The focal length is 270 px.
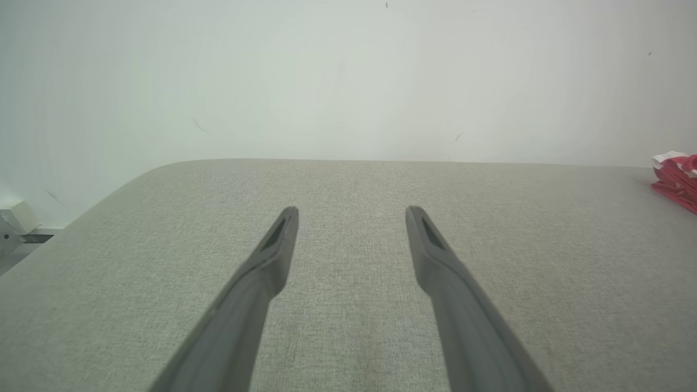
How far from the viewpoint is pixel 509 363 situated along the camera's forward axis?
5.4 centimetres

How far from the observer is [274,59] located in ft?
1.747

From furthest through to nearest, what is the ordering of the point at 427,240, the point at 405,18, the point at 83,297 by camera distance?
the point at 405,18 > the point at 83,297 > the point at 427,240

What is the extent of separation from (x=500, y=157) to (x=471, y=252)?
1.593 feet

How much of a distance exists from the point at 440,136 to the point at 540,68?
0.244m

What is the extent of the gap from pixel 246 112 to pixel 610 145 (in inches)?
34.56

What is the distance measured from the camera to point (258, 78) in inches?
21.64

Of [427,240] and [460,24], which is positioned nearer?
[427,240]

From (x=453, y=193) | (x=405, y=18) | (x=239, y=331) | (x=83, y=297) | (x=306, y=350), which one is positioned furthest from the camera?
(x=405, y=18)

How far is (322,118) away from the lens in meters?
0.593

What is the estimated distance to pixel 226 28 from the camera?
1.652ft

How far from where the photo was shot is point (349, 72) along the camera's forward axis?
547mm

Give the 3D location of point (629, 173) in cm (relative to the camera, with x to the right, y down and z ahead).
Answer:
(49.7, -6.0, 44.2)

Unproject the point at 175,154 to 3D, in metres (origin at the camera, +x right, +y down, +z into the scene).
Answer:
(-0.418, -0.129, 0.629)

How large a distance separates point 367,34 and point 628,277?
541 mm

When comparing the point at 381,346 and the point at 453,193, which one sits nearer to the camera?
the point at 381,346

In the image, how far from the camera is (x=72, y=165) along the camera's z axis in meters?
0.638

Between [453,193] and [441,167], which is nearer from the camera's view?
[453,193]

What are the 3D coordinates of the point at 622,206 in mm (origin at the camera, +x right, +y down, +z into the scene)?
(371, -2, 341)

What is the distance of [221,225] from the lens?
0.966 ft

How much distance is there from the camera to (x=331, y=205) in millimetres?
324

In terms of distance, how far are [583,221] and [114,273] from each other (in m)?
0.507

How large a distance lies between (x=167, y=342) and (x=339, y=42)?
0.552 metres
